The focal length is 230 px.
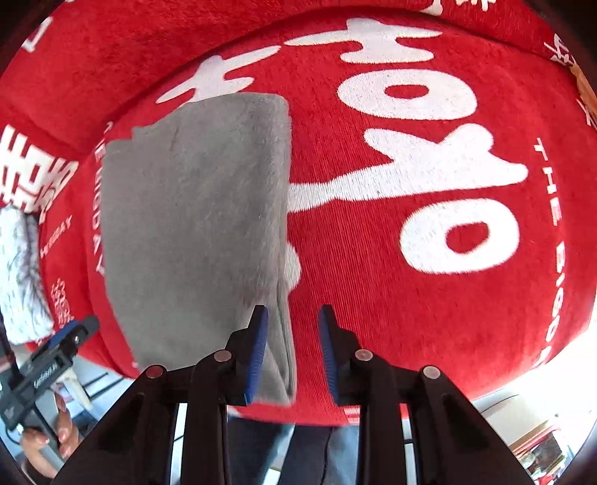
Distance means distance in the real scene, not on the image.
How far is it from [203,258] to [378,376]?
128 millimetres

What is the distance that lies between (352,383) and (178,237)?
14.7 centimetres

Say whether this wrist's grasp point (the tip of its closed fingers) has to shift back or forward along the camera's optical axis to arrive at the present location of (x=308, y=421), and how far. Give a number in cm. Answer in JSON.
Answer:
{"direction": "forward", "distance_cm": 4.4}

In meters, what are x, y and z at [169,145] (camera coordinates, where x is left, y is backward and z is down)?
(0.105, -0.159, -0.092)

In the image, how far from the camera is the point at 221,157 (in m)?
0.14

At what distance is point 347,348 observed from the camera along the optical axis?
0.271 ft

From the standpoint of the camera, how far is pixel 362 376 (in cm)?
6.9

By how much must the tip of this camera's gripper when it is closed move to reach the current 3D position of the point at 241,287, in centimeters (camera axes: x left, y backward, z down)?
(3.4, -1.1, -1.5)

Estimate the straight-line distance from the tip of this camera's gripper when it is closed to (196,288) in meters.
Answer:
0.07

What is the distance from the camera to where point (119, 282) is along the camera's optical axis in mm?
168

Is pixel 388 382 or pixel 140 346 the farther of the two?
pixel 140 346

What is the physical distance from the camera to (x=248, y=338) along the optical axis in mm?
89

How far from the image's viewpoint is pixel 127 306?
167 mm

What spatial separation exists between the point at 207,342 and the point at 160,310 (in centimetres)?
5.0

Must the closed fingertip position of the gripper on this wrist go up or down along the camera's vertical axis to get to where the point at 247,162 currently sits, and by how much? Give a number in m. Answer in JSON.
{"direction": "up", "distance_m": 0.096}

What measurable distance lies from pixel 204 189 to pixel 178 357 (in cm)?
13.2

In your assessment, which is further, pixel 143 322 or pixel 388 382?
pixel 143 322

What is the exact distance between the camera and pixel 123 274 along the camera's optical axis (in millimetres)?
168

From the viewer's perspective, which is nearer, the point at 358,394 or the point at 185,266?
the point at 358,394

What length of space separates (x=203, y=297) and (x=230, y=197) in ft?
0.23

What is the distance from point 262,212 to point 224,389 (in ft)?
0.33

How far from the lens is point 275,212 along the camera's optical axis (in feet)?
0.45

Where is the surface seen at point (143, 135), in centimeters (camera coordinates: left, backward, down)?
(14.7, -16.9, -11.7)

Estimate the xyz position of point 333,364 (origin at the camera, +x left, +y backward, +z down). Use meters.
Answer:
(-0.015, -0.077, 0.040)

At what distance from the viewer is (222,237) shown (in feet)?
0.47
